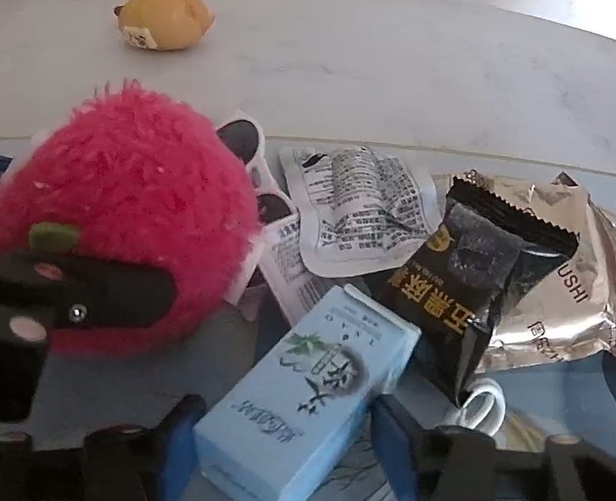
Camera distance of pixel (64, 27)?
About 416 mm.
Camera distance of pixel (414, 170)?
About 230 mm.
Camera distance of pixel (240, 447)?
About 131 mm.
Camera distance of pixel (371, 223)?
About 211 mm.
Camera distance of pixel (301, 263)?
About 196 mm.
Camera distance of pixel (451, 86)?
About 354 mm.
